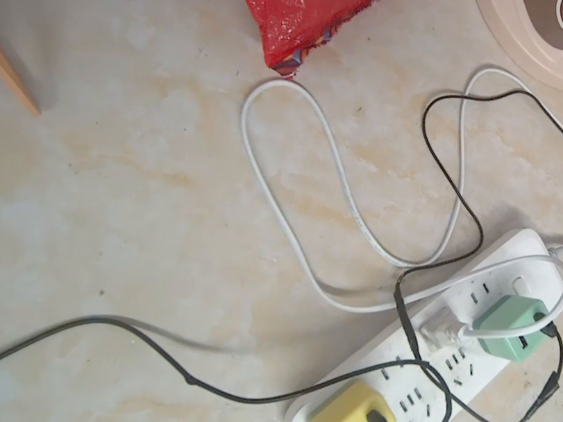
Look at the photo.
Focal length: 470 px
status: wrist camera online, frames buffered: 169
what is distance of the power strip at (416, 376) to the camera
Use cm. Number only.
32.1
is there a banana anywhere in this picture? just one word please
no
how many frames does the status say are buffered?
169 frames
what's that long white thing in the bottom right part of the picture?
it's a power strip with a few things plugged into it.
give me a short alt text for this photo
power strip and tangled cords on a marbled surface
